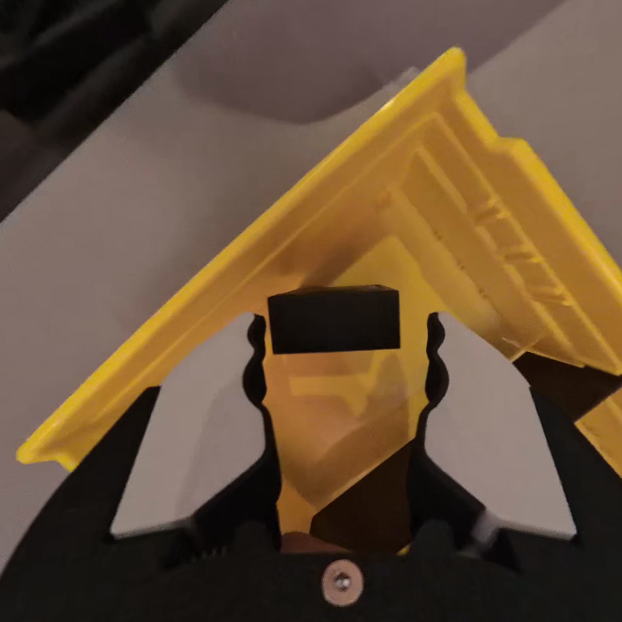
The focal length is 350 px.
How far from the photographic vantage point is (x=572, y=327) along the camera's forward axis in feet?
0.478

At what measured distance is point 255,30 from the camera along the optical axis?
21.5cm

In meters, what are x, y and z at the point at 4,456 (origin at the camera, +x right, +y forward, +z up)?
(-0.212, 0.263, -0.106)

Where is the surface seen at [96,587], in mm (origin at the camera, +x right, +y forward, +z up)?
(-31, 52, -42)

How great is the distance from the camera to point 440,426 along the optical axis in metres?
0.073

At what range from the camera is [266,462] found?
69 millimetres

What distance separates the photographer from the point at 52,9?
0.656ft

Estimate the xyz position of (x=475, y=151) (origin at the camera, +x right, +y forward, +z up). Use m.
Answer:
(0.062, 0.128, 0.058)

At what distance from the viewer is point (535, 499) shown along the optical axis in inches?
2.21

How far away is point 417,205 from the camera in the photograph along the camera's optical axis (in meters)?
0.203

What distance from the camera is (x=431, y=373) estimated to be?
9.6cm

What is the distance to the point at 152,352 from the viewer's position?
0.484 feet

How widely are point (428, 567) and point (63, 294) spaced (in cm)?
26.7

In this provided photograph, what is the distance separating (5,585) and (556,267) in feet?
0.565

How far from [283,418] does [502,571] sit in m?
0.197

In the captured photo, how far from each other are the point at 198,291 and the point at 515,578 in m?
0.117
